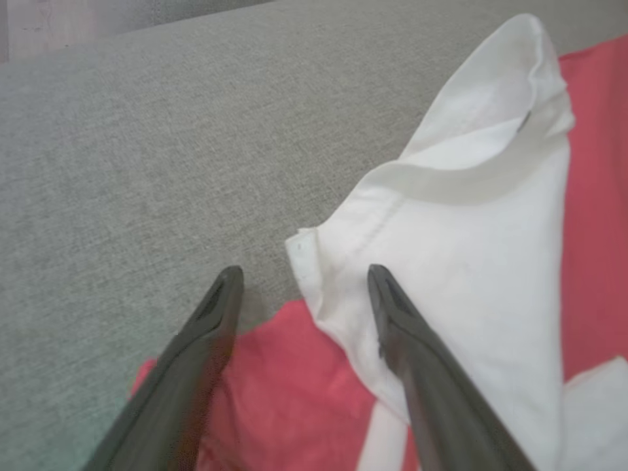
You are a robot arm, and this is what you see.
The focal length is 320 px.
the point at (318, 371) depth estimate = 9.1cm
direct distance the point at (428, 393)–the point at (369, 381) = 2.6cm
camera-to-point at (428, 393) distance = 6.5cm
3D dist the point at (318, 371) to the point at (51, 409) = 7.6cm
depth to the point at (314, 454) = 7.9cm
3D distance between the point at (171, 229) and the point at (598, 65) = 24.3cm
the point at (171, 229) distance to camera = 11.3cm
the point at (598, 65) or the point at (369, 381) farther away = the point at (598, 65)
